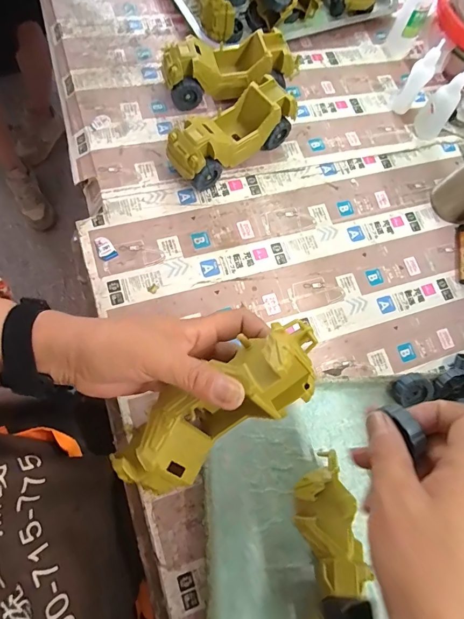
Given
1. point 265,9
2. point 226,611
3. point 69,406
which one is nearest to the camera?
point 226,611

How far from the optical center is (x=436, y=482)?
0.206 m

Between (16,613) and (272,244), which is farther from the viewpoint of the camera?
(272,244)

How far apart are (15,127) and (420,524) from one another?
5.572ft

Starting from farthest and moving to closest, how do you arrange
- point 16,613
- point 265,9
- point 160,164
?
point 265,9
point 160,164
point 16,613

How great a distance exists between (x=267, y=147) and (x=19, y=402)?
41.4 cm

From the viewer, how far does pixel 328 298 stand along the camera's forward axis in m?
0.421

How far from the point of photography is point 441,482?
0.204 metres

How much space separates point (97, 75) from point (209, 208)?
0.245 metres

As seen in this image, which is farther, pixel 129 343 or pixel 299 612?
pixel 299 612

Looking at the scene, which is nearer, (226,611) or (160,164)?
(226,611)

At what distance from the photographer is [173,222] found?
421 mm

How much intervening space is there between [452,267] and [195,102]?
0.391m

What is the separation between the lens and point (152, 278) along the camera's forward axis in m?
0.396

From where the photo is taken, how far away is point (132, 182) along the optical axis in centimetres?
43.1

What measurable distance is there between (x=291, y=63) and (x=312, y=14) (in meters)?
0.175

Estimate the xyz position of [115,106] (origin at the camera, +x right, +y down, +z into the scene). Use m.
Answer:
(-0.149, -0.260, 0.463)

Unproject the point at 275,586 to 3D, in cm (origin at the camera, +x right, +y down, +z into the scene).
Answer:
(3.9, 24.9, 32.5)

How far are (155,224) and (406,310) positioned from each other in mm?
313

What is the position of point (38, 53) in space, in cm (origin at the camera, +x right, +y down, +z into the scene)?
(-53.6, -70.9, 100.2)

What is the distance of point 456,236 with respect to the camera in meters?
0.473

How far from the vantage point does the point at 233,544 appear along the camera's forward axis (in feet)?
1.069

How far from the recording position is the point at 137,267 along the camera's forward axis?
1.306ft
